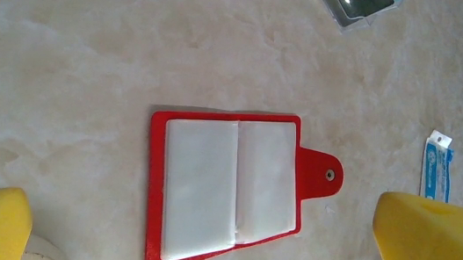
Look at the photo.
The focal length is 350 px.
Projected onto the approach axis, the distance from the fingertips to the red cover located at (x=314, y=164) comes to eighteen centimetres.
